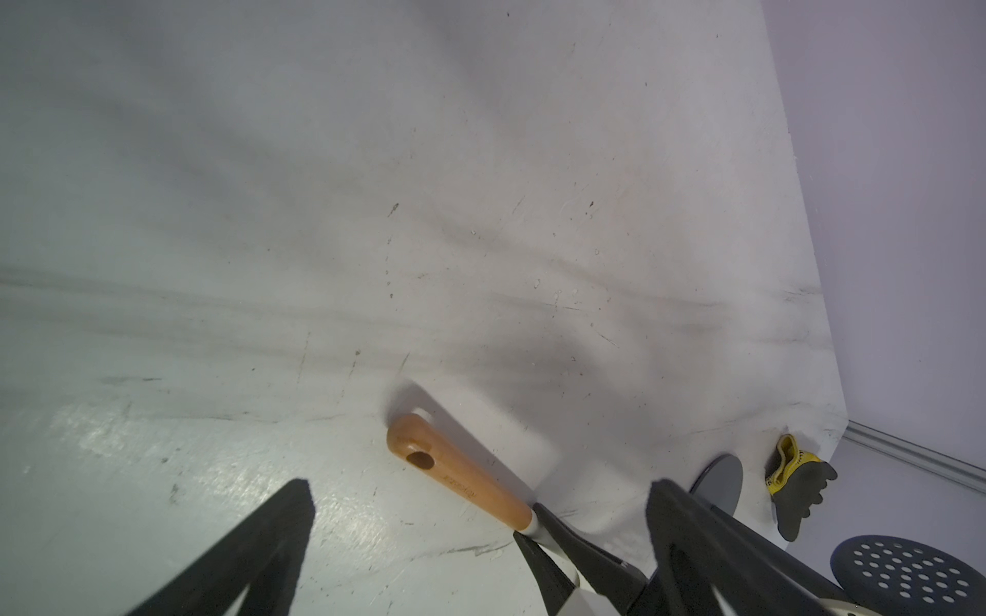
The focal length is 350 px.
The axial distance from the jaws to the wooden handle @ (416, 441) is 6.9 cm.
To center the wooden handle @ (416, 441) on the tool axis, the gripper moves 3.6 cm to the left and 5.5 cm down.
